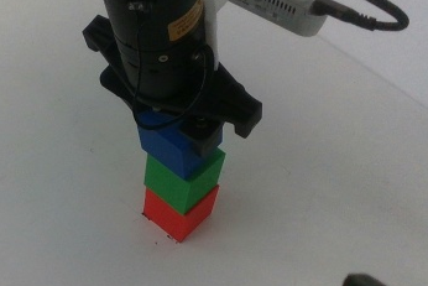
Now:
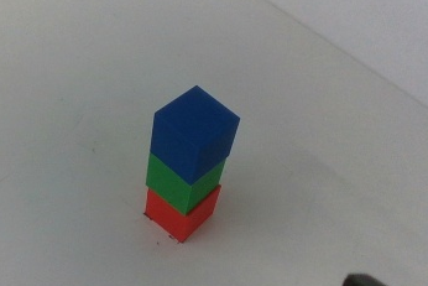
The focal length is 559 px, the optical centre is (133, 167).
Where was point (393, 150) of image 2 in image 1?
[392, 149]
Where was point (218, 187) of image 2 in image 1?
[216, 187]
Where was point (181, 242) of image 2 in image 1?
[179, 241]
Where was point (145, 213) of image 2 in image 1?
[143, 213]
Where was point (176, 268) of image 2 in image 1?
[174, 268]
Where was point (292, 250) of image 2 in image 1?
[291, 250]
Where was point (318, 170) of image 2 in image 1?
[317, 169]
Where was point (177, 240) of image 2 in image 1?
[175, 240]
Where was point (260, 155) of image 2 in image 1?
[258, 155]
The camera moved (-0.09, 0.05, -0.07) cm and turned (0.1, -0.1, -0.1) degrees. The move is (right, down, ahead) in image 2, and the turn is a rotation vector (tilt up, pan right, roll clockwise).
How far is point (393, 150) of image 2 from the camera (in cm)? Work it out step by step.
In image 1: (392, 149)
Lens distortion: small
Without the rotation = (392, 149) rotated by (-0.1, 0.1, 0.1) degrees = (393, 150)
Disparity in x = 393 - 393 = 0 px, too small to triangulate
Estimated depth ≈ 62.6 cm
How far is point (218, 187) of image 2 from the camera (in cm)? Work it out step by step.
In image 1: (216, 187)
Lens distortion: small
Without the rotation = (216, 187) rotated by (-0.1, 0.1, 0.1) degrees = (217, 188)
Disparity in x = 217 - 218 = -1 px, too small to triangulate
Estimated depth ≈ 51.5 cm
